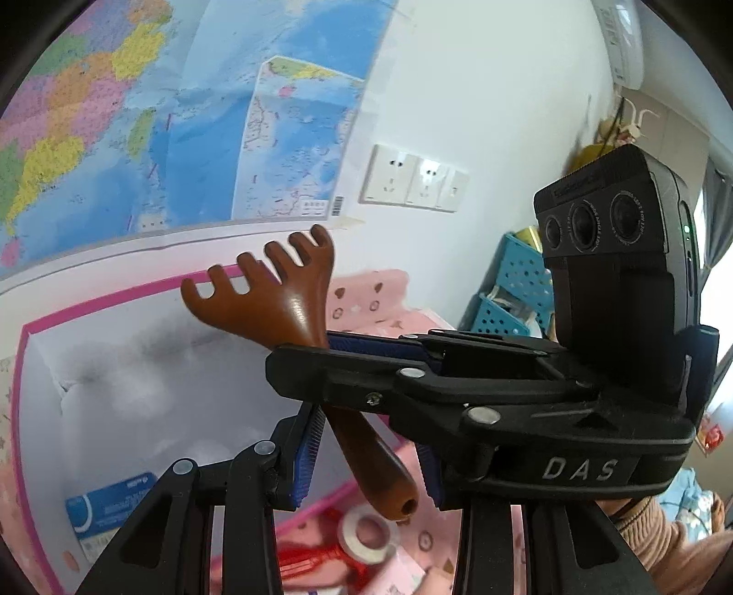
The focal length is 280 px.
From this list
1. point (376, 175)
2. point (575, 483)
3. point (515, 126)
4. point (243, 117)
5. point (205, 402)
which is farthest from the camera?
point (515, 126)

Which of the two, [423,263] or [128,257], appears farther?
[423,263]

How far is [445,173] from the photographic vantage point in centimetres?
42.9

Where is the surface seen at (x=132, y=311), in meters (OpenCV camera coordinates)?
(-0.236, -0.008, 0.211)

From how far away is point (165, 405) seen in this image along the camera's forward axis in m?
0.225

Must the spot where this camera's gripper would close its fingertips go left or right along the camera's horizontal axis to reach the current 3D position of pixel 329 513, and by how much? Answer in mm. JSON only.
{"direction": "left", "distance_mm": 34}

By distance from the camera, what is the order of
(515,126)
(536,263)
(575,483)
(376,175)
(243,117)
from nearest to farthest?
(575,483)
(243,117)
(376,175)
(515,126)
(536,263)

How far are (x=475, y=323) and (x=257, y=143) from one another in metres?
0.827

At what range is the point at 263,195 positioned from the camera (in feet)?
0.909

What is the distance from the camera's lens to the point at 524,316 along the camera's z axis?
0.772 m

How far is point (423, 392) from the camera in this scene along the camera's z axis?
0.066m

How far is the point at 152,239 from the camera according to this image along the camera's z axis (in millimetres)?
220

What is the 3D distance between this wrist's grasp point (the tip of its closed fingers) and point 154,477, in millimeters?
200

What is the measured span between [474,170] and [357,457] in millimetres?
551

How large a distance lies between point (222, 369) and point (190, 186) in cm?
19.9

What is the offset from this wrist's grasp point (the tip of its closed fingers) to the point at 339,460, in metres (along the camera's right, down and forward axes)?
(-0.027, 0.100, 0.117)

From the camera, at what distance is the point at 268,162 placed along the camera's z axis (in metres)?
0.255

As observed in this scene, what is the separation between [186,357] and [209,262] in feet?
0.372

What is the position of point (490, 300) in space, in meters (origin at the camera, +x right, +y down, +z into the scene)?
(0.384, -0.058, 0.822)

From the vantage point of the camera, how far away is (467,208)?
1.754 feet

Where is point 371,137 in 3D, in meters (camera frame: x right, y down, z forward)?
(0.005, -0.232, 0.307)

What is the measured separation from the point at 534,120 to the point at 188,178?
74.5 cm

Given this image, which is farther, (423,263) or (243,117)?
(423,263)

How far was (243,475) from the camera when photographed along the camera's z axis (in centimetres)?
6.0

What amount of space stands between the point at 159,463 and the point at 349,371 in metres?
0.241

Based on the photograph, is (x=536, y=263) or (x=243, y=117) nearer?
(x=243, y=117)

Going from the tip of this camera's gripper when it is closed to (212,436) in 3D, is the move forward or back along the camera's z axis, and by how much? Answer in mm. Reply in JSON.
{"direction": "forward", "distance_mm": 94}
